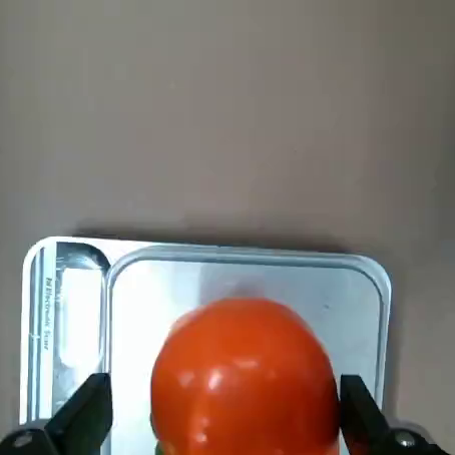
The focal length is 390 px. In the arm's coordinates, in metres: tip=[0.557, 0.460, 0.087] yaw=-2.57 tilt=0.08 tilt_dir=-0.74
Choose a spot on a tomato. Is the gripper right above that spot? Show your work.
Tomato: at (244, 385)
Spot straight below the gripper: (228, 378)
Gap right in the image ≈ 0.008 m
Gap up in the image ≈ 0.010 m
Image right, in the arm's axes = (cos(yaw), sin(yaw)) = (cos(-2.57), sin(-2.57)) = (-0.841, -0.541)
Image up, in the arm's axes = (-sin(yaw), cos(yaw)) = (0.541, -0.841)
Move = gap right × image right + gap up × image up = 0.008 × (-0.841, -0.541) + 0.010 × (0.541, -0.841) = (-0.001, -0.013) m
Goal = tip + move = (0.557, 0.460) + (-0.001, -0.013) = (0.556, 0.447) m
Distance to move = √((-0.001)² + (-0.013)²) = 0.013 m
Lined up (within 0.02 m)? 0.013 < 0.02, so yes
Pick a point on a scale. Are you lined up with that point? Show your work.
Scale: at (351, 301)
Spot straight below the gripper: (228, 378)
Gap right in the image ≈ 0.061 m
Gap up in the image ≈ 0.021 m
Image right, in the arm's axes = (cos(yaw), sin(yaw)) = (cos(-2.57), sin(-2.57)) = (-0.841, -0.541)
Image up, in the arm's axes = (-sin(yaw), cos(yaw)) = (0.541, -0.841)
Move = gap right × image right + gap up × image up = 0.061 × (-0.841, -0.541) + 0.021 × (0.541, -0.841) = (-0.040, -0.051) m
Goal = tip + move = (0.557, 0.460) + (-0.040, -0.051) = (0.517, 0.409) m
Distance to move = √((-0.040)² + (-0.051)²) = 0.065 m
Lined up (within 0.02 m)? 0.065 ≥ 0.02, so no
